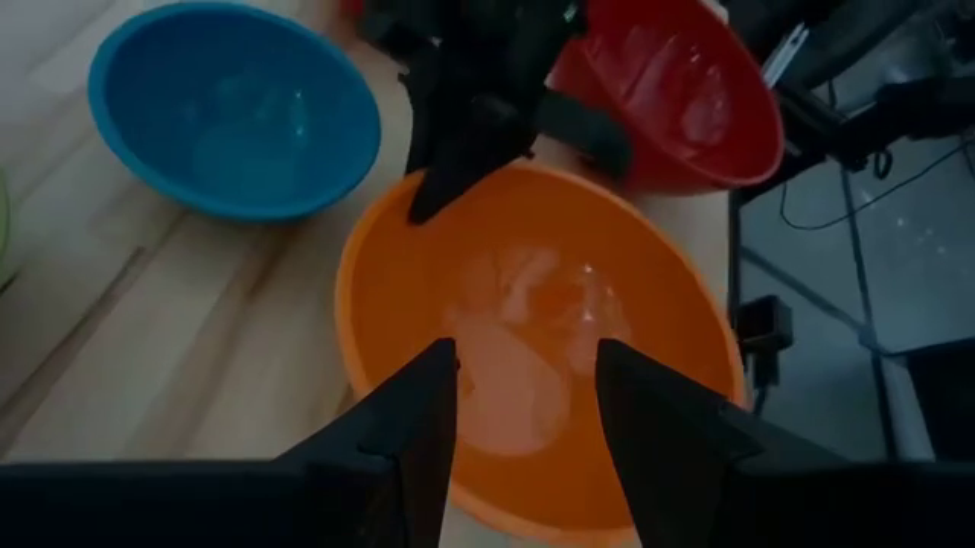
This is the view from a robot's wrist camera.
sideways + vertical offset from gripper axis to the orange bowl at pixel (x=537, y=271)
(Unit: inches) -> right by 0.8 inches / down by 2.2 inches
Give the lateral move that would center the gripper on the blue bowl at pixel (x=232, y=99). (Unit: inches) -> left by 7.4 inches
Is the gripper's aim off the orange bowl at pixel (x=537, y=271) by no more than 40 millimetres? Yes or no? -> no
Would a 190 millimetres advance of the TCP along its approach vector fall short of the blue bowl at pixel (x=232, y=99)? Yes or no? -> yes
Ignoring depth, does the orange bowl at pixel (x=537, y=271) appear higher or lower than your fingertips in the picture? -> higher
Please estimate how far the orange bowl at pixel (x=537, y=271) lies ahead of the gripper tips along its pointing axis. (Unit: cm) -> roughly 22.8 centimetres
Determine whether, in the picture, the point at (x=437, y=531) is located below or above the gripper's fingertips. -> below
